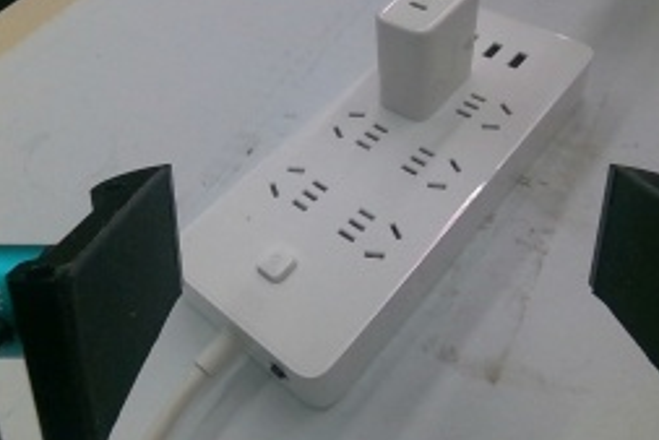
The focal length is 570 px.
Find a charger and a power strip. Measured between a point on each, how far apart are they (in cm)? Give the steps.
Charger: pixel (425, 42), depth ~ 22.9 cm
Power strip: pixel (397, 214), depth ~ 22.7 cm
Difference in the image plane ~ 7.0 cm
Depth difference = 22.9 - 22.7 = 0.2 cm
Total distance = sqrt(difference in the image plane**2 + depth difference**2) = sqrt(7.0**2 + 0.2**2) = 7.0 cm
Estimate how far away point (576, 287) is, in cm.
23.2
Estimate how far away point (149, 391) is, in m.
0.220
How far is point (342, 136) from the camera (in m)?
0.258
